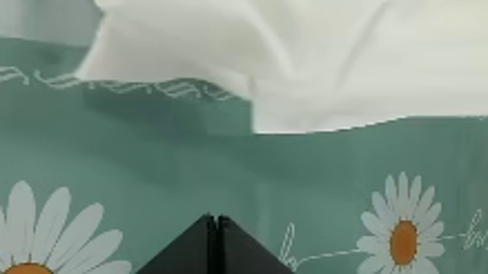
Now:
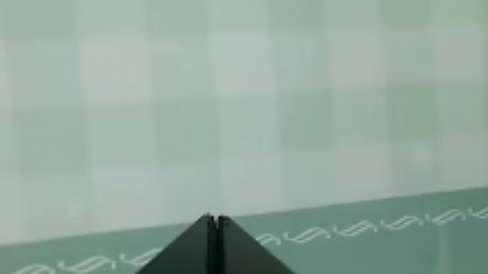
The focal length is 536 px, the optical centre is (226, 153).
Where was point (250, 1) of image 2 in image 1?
out of view
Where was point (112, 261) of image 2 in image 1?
out of view
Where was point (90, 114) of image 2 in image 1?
out of view
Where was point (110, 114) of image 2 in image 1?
out of view
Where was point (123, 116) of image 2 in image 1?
out of view
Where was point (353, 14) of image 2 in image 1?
out of view
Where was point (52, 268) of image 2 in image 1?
out of view
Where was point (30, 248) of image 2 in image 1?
out of view
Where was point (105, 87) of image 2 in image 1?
out of view
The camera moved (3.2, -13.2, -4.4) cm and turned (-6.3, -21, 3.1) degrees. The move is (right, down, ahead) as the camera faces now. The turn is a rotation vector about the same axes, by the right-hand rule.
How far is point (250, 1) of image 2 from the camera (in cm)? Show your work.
Match in image 1: out of view, so can't triangulate
Depth ≈ 33.3 cm
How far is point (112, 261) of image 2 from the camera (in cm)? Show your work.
Match in image 1: out of view, so can't triangulate
Depth ≈ 31.5 cm
